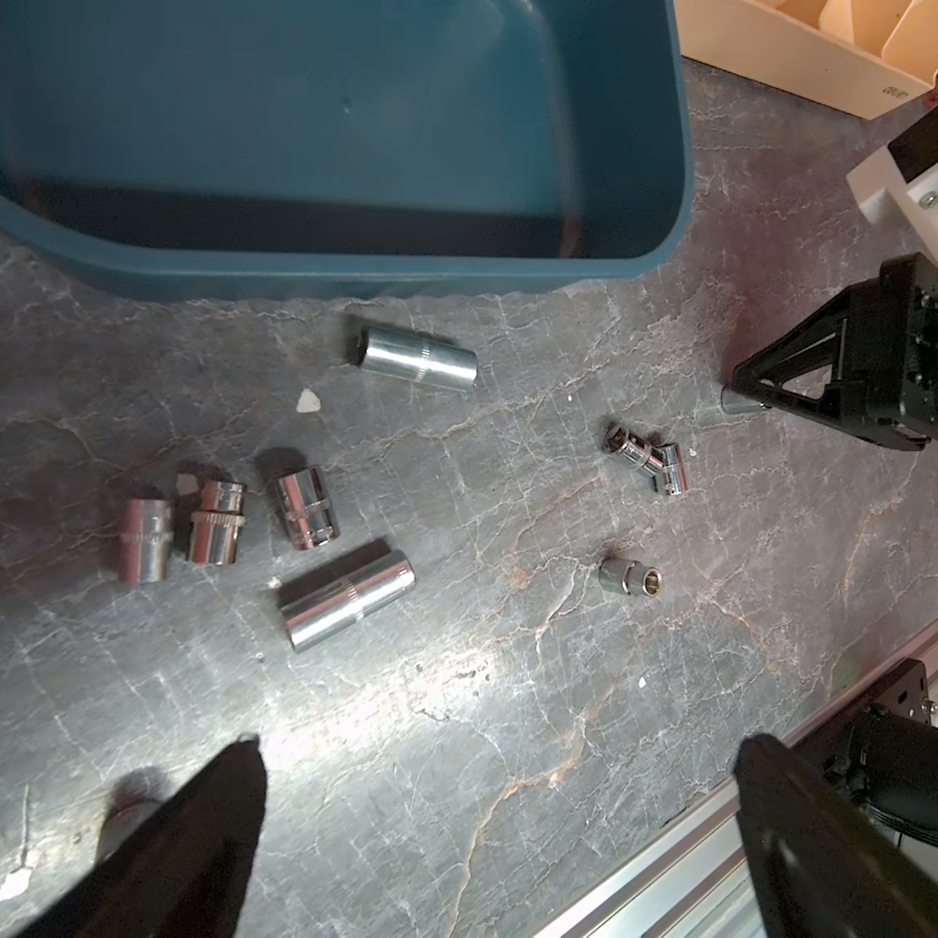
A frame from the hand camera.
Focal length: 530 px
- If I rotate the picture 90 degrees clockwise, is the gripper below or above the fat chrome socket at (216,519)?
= below
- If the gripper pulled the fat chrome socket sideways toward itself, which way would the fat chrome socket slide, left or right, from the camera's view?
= right
